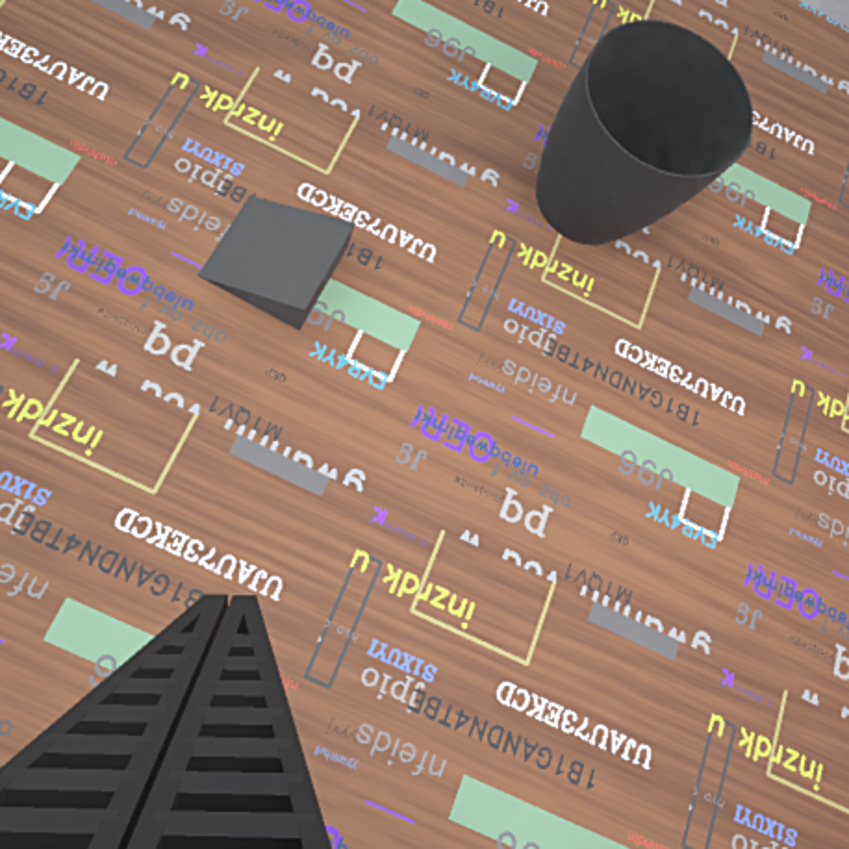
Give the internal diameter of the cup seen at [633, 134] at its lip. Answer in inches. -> 3.5
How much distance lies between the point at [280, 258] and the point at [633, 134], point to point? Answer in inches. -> 9.1
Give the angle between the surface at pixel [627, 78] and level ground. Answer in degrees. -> 84
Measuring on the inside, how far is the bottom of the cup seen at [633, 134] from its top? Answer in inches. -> 3.6
